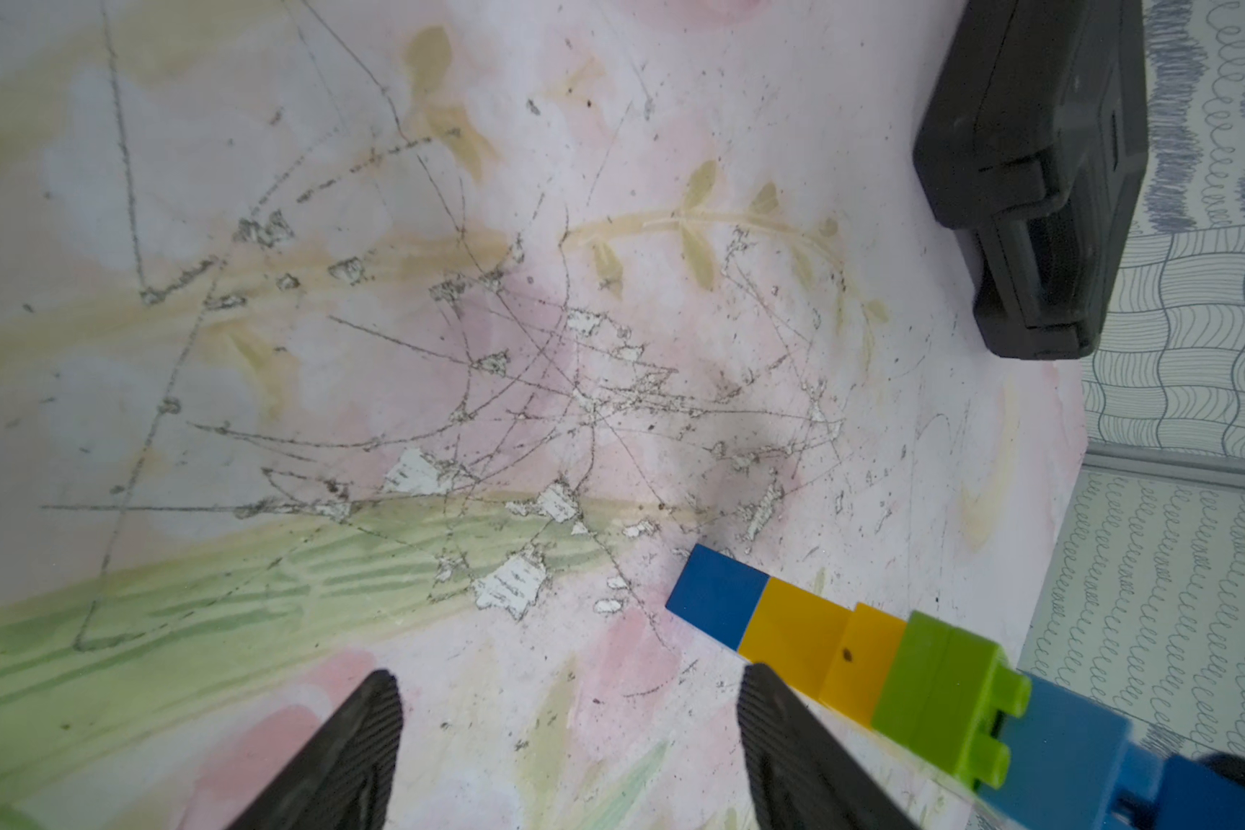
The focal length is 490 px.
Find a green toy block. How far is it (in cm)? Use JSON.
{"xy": [952, 683], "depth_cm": 11.9}
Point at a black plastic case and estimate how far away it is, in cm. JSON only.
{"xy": [1029, 154], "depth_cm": 26.1}
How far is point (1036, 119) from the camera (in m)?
0.252
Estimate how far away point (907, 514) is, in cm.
36.4
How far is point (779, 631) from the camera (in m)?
0.177
